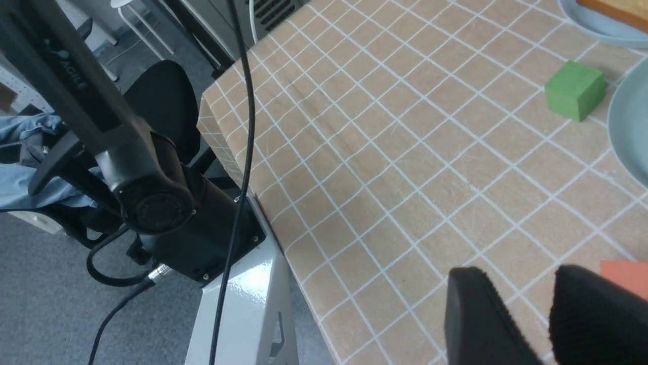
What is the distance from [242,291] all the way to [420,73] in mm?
334

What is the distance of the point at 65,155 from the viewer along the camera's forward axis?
3.467ft

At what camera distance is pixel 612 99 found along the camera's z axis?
39.7cm

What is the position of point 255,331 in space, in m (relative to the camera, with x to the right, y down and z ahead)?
(-0.084, 0.151, 0.494)

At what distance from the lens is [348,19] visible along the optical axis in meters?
0.694

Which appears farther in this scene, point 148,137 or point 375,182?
point 375,182

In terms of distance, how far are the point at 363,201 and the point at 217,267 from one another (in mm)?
188

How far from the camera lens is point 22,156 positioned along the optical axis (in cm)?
129.8

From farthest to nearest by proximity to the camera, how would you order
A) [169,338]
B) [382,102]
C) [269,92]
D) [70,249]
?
[70,249], [169,338], [269,92], [382,102]

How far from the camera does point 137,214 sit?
0.427m

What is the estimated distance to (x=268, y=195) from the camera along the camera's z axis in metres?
0.579

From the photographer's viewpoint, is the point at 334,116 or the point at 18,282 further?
the point at 18,282

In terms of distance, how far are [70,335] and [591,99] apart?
1.960 meters

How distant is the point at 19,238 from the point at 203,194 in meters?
2.406

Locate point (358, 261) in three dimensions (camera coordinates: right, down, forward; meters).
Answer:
(0.025, 0.071, 0.465)

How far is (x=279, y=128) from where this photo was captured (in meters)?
0.637

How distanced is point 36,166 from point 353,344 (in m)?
1.230

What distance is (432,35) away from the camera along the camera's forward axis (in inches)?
23.04

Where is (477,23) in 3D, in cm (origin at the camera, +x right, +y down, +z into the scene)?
(17.3, -20.2, 55.8)

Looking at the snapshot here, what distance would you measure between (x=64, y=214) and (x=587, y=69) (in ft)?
4.409

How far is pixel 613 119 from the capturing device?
0.393 metres

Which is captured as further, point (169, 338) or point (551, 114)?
point (169, 338)

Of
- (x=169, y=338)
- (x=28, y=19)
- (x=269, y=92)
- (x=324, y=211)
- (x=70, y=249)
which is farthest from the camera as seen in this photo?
(x=70, y=249)
